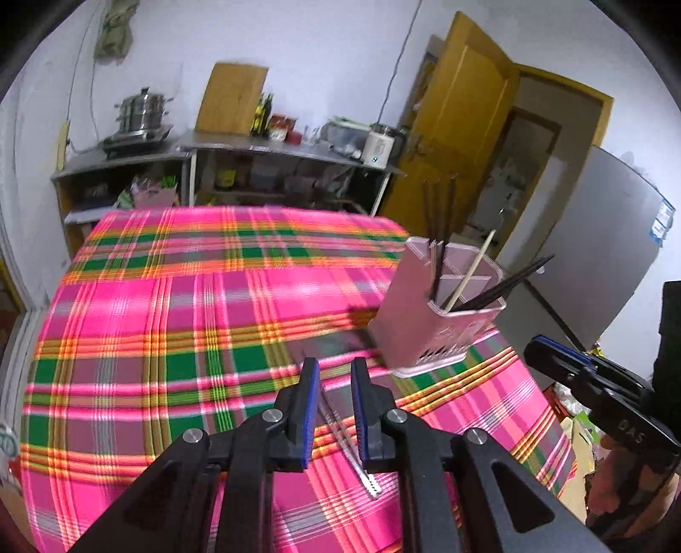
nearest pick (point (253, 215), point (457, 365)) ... point (457, 365)
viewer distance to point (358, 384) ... 9.7 cm
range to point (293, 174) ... 145.5 cm
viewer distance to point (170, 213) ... 45.1 cm
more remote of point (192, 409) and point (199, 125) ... point (199, 125)
